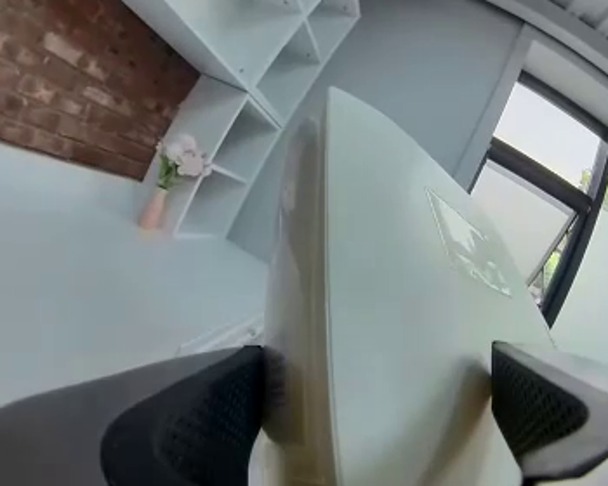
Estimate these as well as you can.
- distance from camera to the spot at x=240, y=292: 31 in
- estimated 3D distance, the spot at x=344, y=282 to the spot at x=476, y=407: 3 in
- camera depth of the spot at x=568, y=174: 45 in
